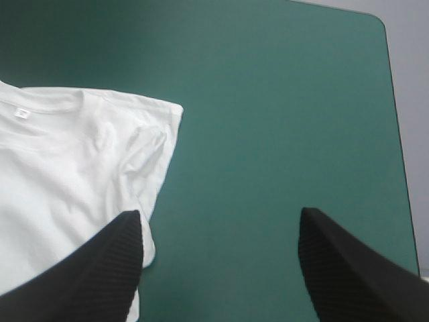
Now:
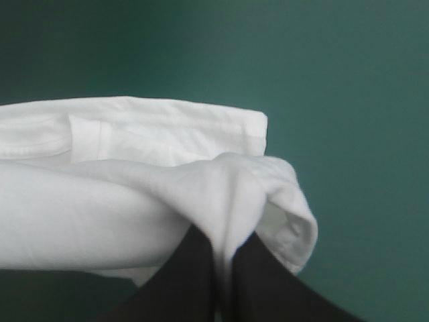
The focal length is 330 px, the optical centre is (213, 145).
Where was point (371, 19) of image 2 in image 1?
[226, 83]
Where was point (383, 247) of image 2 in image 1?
[227, 188]
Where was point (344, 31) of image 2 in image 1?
[213, 88]
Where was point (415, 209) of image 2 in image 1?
[243, 171]
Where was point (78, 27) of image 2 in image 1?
[69, 73]
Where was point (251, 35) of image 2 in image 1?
[166, 86]
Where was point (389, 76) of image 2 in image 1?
[234, 110]
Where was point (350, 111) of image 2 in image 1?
[214, 125]
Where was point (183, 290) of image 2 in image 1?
on the gripper
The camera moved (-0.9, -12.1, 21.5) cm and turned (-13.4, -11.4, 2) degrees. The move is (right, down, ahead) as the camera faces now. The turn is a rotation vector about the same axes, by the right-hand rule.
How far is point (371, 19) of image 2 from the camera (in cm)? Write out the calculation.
Match in image 1: (226, 83)
Lens distortion: small
With the camera's turn undone = (226, 83) rotated by (13.4, 11.4, -2) degrees = (293, -7)
Disparity in x = 293 - 371 = -78 px
Pixels from centre = 293 - 213 = 80 px
Depth = (focal length × move right - pixels from centre × move ahead) / disparity = (330 × (-0.9) - 80 × 21.5) / (-78) = (-297 - 1720) / (-78) = -2017 / (-78) = 25.9 cm
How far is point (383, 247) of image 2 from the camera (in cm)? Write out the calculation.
Match in image 1: (227, 188)
Lens distortion: small
With the camera's turn undone = (227, 188) rotated by (13.4, 11.4, -2) degrees = (295, 109)
Disparity in y = 109 - 247 = -138 px
Pixels from centre = 109 - 145 = -36 px
Depth = (focal length × move down - pixels from centre × move ahead) / disparity = (330 × (-12.1) - (-36) × 21.5) / (-138) = (-3993 - (-774)) / (-138) = -3219 / (-138) = 23.3 cm
